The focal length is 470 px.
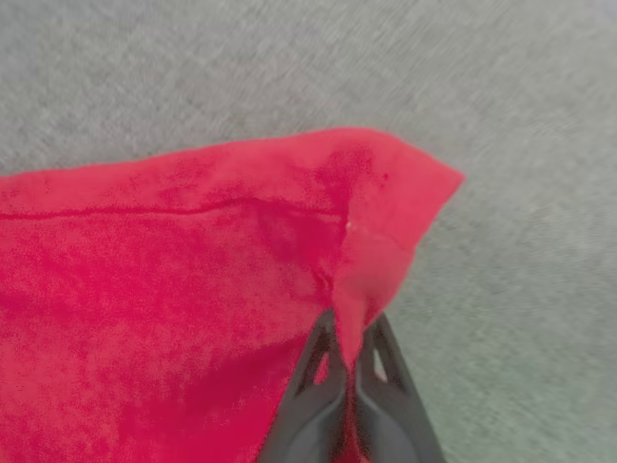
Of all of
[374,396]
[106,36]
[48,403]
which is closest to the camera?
[374,396]

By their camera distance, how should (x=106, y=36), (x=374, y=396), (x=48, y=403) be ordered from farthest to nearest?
(x=106, y=36) → (x=48, y=403) → (x=374, y=396)

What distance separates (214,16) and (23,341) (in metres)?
0.12

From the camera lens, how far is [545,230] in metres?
0.16

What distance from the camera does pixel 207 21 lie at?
0.17 m

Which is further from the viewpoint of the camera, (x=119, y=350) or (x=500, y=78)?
(x=500, y=78)

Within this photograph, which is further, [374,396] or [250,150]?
[250,150]

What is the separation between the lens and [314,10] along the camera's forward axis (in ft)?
0.56

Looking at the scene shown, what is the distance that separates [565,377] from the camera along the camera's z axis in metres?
0.15

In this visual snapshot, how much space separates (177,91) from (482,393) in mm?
140

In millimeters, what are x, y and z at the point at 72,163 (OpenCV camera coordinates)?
(-75, -21, 153)

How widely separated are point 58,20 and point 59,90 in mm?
26

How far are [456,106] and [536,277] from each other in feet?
0.22

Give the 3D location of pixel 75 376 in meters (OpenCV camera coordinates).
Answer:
(-0.062, 0.039, 0.128)

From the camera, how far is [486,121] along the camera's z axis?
0.17m

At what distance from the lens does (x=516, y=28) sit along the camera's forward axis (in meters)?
0.18

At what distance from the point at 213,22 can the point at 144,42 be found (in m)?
0.02

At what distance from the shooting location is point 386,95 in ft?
0.54

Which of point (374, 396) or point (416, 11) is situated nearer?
point (374, 396)

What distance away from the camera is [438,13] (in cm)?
17.6

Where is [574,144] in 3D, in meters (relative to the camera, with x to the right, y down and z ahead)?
(0.099, -0.033, 0.169)

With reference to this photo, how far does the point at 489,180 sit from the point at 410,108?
0.123 feet

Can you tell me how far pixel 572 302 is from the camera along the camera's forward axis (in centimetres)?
15.5
